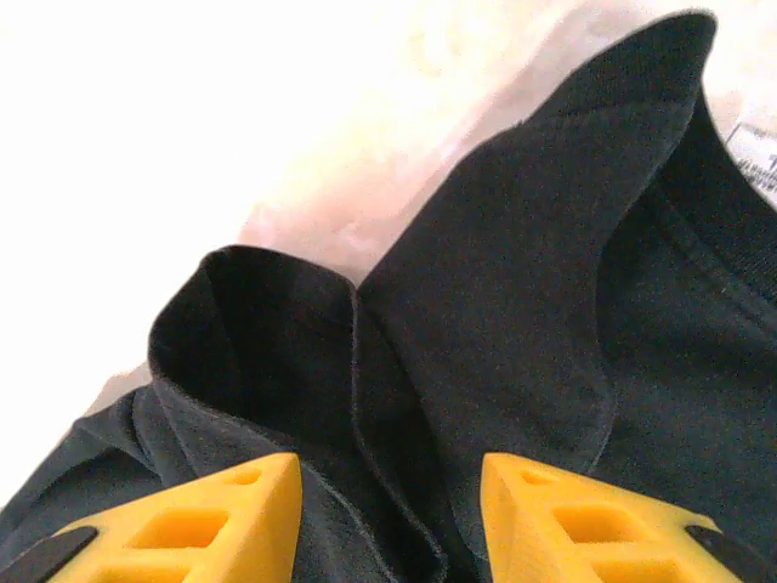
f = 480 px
- Along the gripper's forward direction, how far do the fingertips have left to the small white tag? (in inches) Round it.
- about 3 in
- The small white tag: does the gripper go up or down in its camera picture to point straight at it?
- up
- By how much, and which way, is the small white tag off to the side of the gripper? (in inches) Round it.
- 4 in to the right
